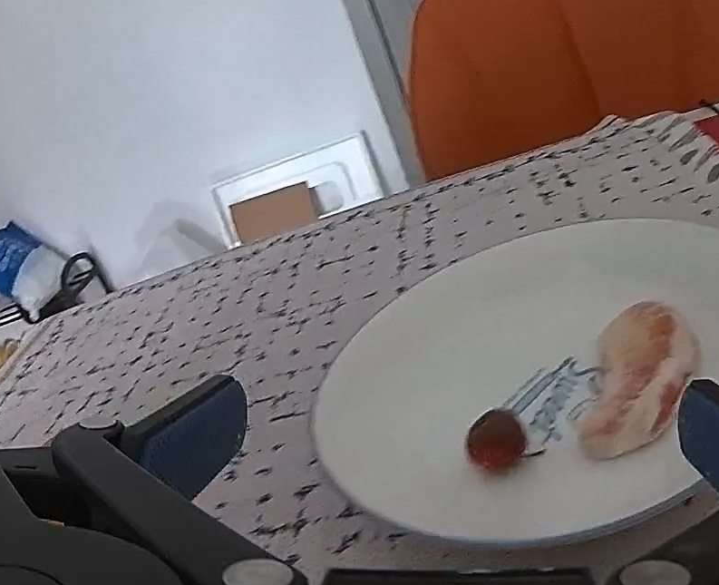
distance the small red fruit at pixel (497, 439) to the peeled segment at pixel (640, 380): 2.4 inches
distance pixel (275, 72) to the plate at pixel (713, 276): 64.0 inches
distance pixel (63, 398) to pixel (75, 135): 63.5 inches
distance pixel (411, 434) to pixel (557, 51): 25.6 inches
